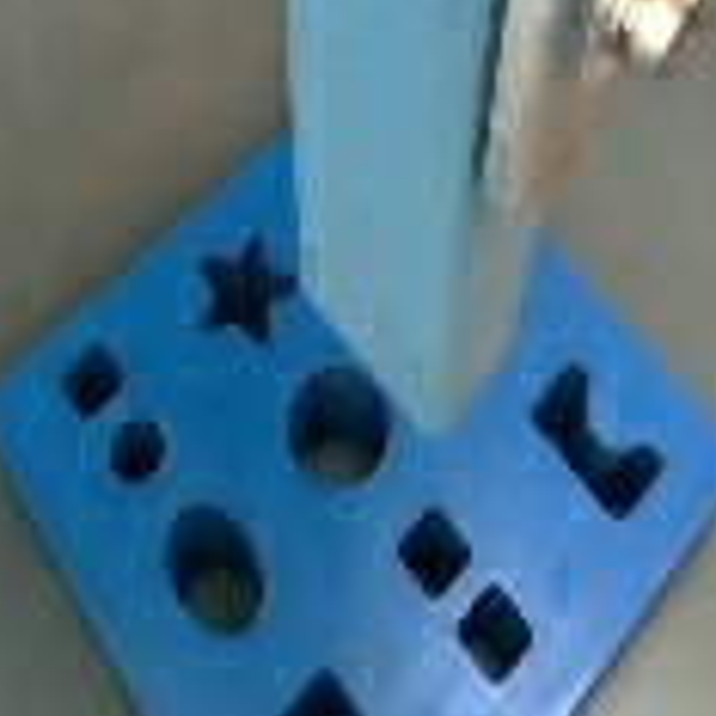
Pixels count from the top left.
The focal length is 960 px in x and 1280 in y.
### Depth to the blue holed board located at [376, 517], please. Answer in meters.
0.384

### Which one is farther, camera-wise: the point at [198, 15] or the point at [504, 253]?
point at [198, 15]

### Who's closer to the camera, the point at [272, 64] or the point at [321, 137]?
point at [321, 137]

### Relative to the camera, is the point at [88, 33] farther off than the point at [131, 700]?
Yes.

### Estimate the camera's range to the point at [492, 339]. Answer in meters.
0.182

